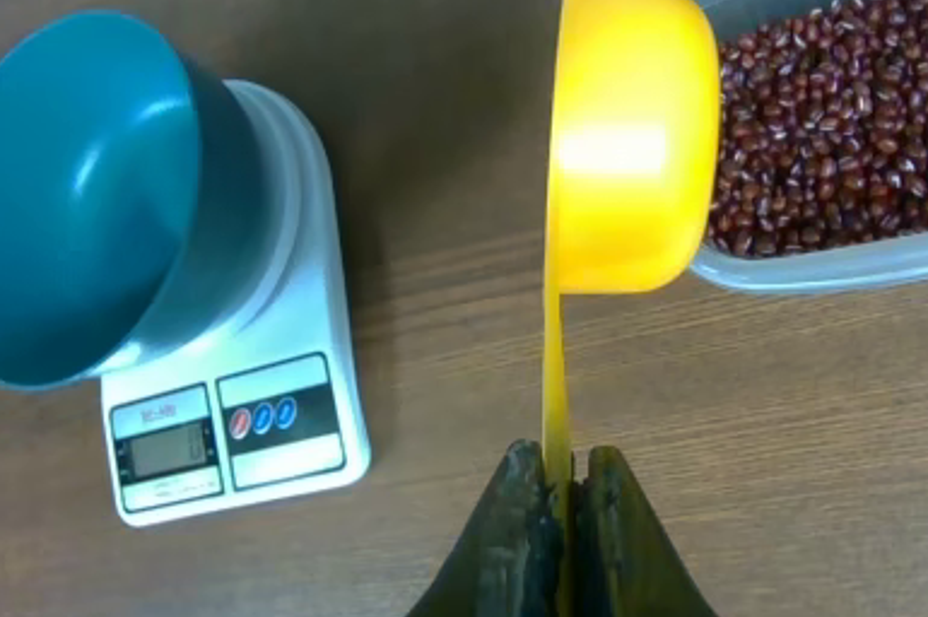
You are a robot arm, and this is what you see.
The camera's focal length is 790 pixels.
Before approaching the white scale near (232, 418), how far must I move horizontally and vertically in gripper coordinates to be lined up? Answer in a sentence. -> The in-plane displacement from the gripper axis to the white scale near (232, 418) amounts to 17.1 centimetres left and 18.8 centimetres down.
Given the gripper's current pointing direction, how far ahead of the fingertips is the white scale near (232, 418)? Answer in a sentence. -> To be level with the white scale near (232, 418), the gripper must still advance 23.1 centimetres.
